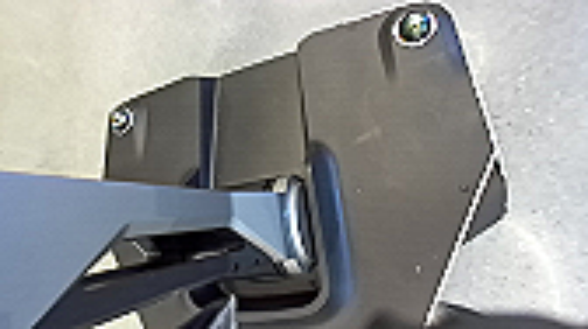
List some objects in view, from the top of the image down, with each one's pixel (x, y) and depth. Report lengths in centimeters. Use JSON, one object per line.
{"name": "black plastic panel", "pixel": [260, 131], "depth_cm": 53.6}
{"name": "black plastic panel", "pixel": [407, 138], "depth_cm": 41.0}
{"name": "black plastic panel", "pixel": [162, 145], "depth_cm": 57.0}

